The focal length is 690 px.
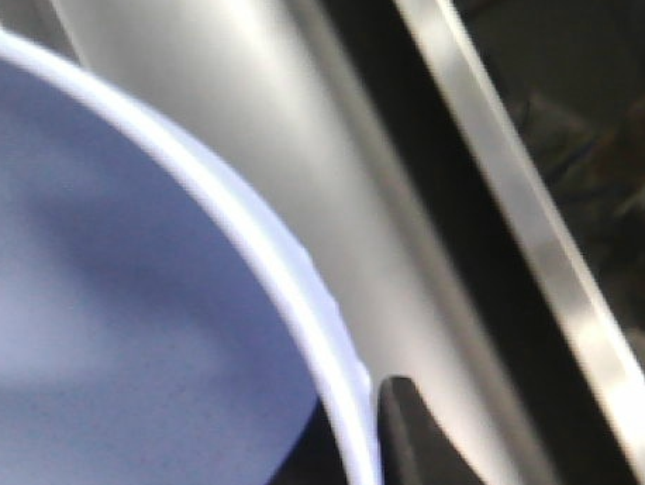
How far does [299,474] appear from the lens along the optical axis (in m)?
0.08

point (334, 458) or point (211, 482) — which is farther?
point (211, 482)

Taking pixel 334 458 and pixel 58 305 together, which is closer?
pixel 334 458

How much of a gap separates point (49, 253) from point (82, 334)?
19 mm

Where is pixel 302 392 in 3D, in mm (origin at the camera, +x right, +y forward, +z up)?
(-4, 136, -30)

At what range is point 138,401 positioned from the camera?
0.15 metres

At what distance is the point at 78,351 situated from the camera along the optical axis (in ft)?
0.51

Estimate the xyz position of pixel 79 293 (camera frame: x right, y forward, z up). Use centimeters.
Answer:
(-5.2, 15.2, -1.1)

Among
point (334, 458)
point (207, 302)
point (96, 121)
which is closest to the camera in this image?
point (334, 458)

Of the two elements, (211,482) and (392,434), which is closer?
(392,434)

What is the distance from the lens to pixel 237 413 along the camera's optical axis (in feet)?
0.48

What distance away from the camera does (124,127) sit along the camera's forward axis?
91 mm

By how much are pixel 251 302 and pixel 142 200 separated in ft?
0.09

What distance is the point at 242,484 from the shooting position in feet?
0.47

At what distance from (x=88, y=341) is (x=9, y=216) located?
31 millimetres

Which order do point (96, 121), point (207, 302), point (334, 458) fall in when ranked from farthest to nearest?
point (207, 302)
point (96, 121)
point (334, 458)

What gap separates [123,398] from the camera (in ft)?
0.50

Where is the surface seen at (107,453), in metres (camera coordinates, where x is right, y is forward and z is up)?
(-0.046, 0.152, -0.045)

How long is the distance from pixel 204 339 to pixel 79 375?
0.098ft

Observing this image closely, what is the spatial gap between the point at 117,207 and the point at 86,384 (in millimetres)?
42

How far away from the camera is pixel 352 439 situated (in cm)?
8.5

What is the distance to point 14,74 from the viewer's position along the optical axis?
0.12m

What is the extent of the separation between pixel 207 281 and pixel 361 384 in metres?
0.05
